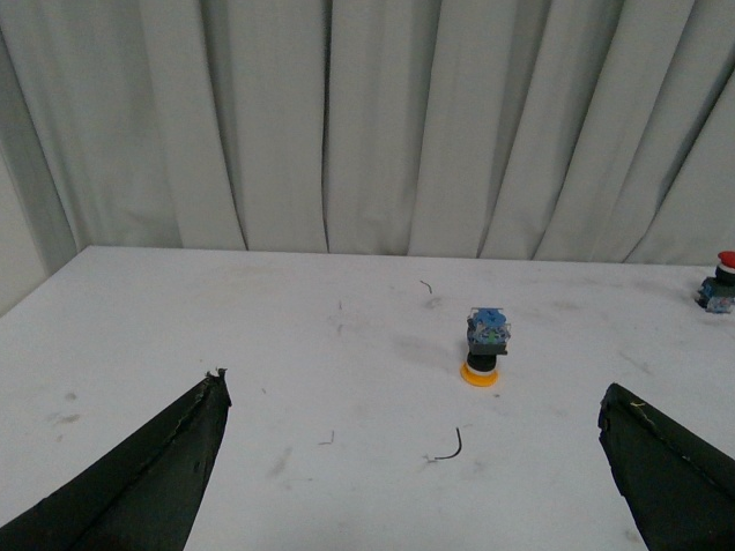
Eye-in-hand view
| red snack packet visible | N. |
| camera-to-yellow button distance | 17.4in. |
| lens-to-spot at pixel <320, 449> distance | 15.4in. |
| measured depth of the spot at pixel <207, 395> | 3.5in. |
